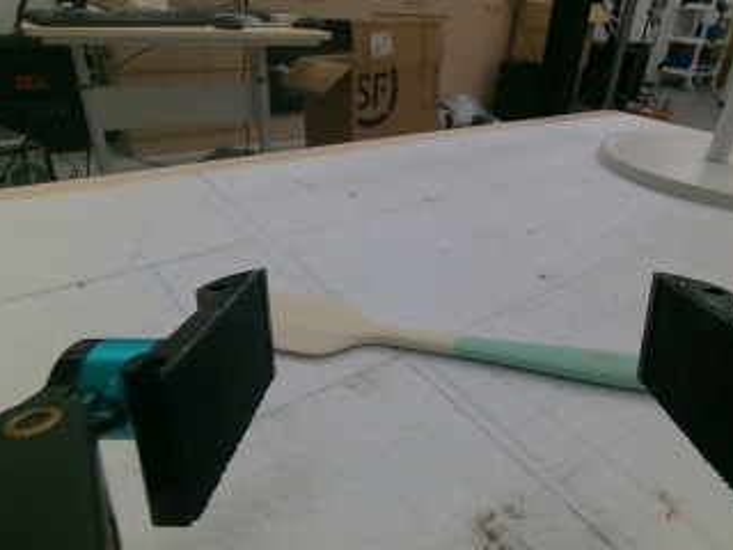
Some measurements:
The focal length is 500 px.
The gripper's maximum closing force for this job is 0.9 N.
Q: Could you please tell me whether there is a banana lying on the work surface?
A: No, there isn't.
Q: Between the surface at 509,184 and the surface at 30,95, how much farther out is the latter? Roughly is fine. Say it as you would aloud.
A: one hundred ninety-four centimetres
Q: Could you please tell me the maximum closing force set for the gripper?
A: The maximum closing force is set to 0.9 N.
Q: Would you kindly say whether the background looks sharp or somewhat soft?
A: Somewhat soft.
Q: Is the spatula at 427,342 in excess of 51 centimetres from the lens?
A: no
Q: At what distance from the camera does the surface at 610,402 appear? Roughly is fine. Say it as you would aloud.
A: eighteen centimetres
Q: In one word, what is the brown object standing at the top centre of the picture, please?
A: Box
